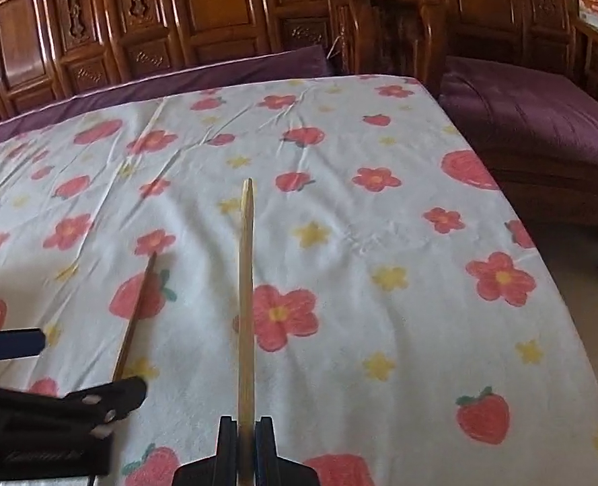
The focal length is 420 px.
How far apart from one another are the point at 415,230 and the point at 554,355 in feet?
0.484

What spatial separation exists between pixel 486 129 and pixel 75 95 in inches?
48.57

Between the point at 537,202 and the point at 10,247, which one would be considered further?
the point at 537,202

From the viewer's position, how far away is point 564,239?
91.2 centimetres

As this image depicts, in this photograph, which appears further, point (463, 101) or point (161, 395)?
point (463, 101)

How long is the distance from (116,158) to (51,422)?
1.377ft

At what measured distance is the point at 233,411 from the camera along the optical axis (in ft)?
0.714

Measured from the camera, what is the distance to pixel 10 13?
1.041 metres

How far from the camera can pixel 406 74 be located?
81.5 cm

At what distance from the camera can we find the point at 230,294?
0.288 metres

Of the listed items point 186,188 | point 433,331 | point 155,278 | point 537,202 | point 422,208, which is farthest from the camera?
point 537,202

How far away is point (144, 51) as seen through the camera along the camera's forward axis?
1.157m

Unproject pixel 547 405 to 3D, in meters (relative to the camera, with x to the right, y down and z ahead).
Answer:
(0.156, 0.088, 0.207)

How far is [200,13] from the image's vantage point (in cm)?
110.8

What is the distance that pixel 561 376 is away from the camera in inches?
8.68

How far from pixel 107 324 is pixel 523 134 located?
773 millimetres

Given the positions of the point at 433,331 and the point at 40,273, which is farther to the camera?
the point at 40,273

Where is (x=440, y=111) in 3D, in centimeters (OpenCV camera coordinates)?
(19.3, -18.3, 52.2)

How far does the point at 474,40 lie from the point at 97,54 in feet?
3.852

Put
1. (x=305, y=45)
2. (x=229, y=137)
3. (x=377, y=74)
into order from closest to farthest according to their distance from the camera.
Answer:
(x=229, y=137) → (x=377, y=74) → (x=305, y=45)

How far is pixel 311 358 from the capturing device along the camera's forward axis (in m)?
0.244

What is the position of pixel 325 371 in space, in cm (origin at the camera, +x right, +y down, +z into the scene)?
(1.6, 7.5, 23.6)

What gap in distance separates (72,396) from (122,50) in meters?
1.301
